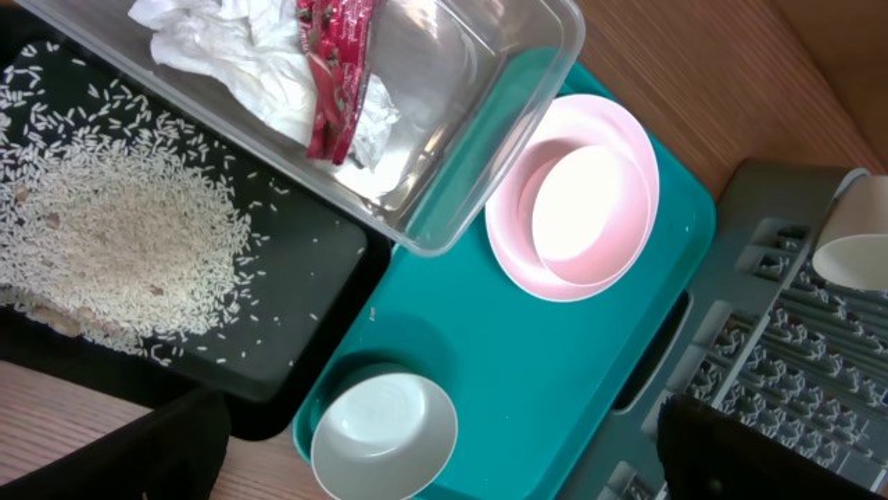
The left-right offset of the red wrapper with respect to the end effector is 0.070m to the left.
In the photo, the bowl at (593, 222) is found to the right of the gripper.
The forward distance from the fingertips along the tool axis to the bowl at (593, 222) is 0.335m.
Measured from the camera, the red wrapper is 0.283m away.
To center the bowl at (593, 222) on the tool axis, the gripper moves 0.142m to the right and 0.095m down.
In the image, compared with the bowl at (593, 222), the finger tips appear lower.
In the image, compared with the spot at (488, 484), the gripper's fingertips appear higher.
